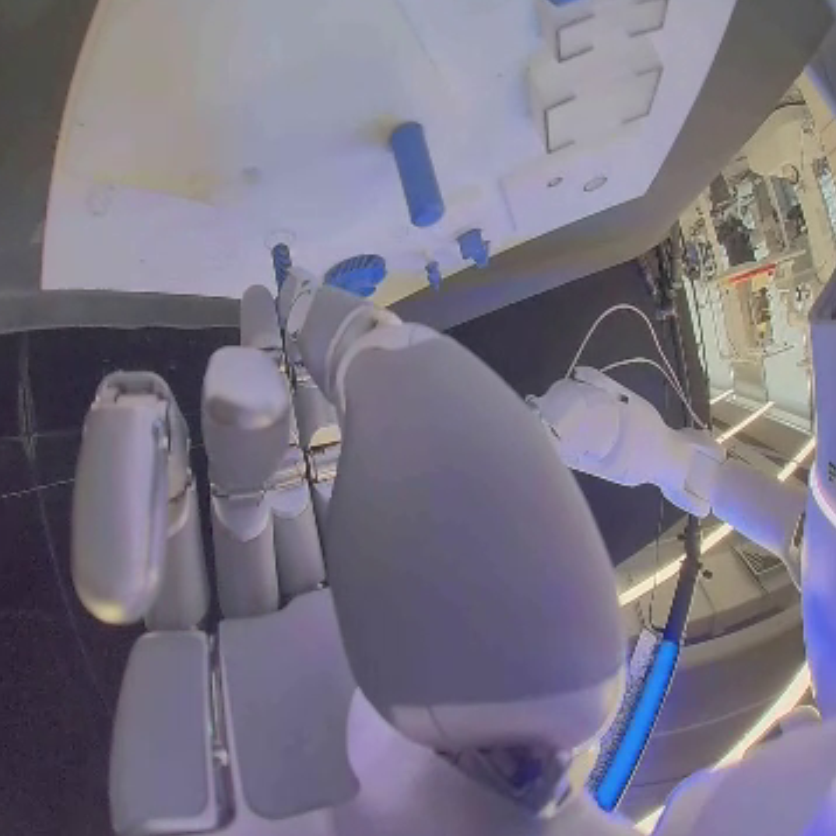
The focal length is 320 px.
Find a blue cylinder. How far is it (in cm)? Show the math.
Position in the image: (409, 148)
Endpoints: (404, 125), (431, 225)
Apparent span = sqrt((431 - 404)^2 + (225 - 125)^2) = 104 px
True span: about 4.4 cm
Depth = focal length * true span / apparent span = 320 * 4.4 / 104 = 13.5 cm
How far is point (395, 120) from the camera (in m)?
0.134
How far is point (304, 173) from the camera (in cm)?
15.3
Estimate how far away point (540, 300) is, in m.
0.727
